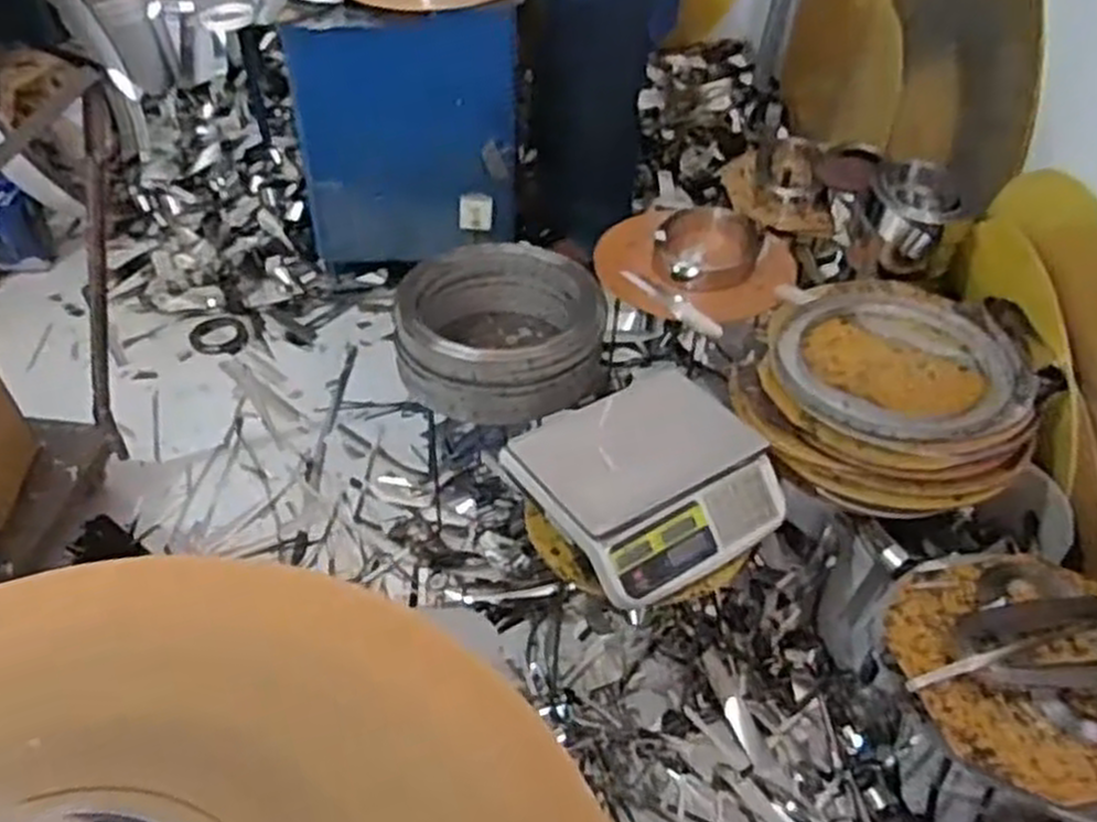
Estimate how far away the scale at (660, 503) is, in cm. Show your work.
Opposite edges: (561, 537), (752, 429)
Physical span ~ 33.1 cm
Apparent span = sqrt((752 - 561)**2 + (537 - 429)**2) = 219 px
Focal length ~ 880 px
Depth = focal length * physical span / apparent span = 880 * 33.1 / 219 = 133.0 cm
